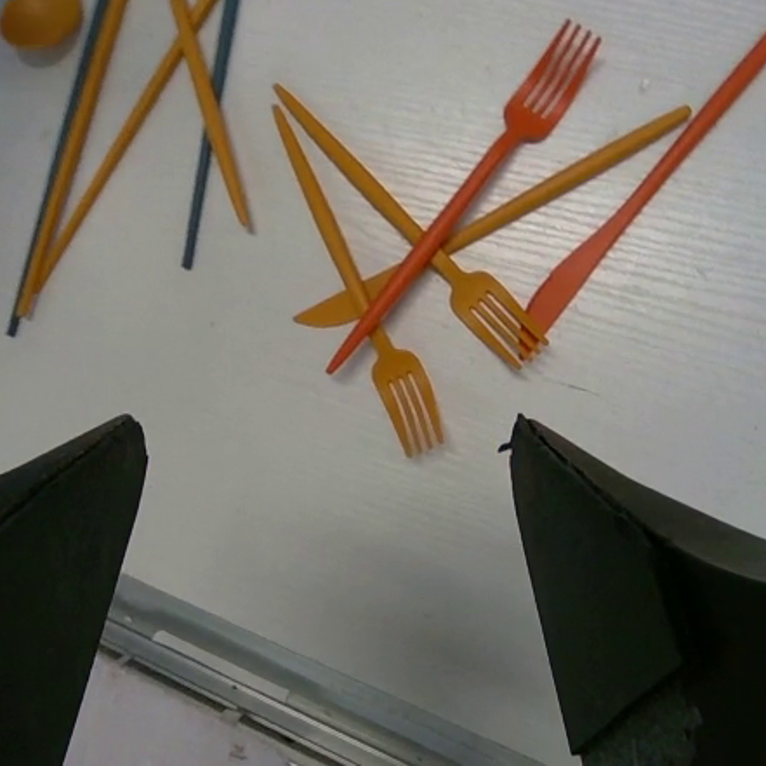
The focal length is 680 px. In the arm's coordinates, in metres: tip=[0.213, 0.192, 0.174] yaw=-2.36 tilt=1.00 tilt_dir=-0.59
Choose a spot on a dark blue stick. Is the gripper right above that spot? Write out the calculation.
Dark blue stick: pixel (233, 11)
Where the gripper would land: (443, 427)
Gap right in the picture ≈ -0.101 m
Gap up in the picture ≈ 0.202 m
Picture right, in the arm's axes = (cos(yaw), sin(yaw)) = (cos(-2.36), sin(-2.36)) = (-0.710, -0.704)
Picture up, in the arm's axes = (-sin(yaw), cos(yaw)) = (0.704, -0.710)
Move = gap right · picture right + gap up · picture up = -0.101 · (-0.710, -0.704) + 0.202 · (0.704, -0.710) = (0.214, -0.072) m
Goal = tip + move = (0.213, 0.192) + (0.214, -0.072) = (0.427, 0.120) m
Distance to move = √(0.214² + (-0.072)²) = 0.226 m
Lined up (within 0.02 m)? 0.226 ≥ 0.02, so no
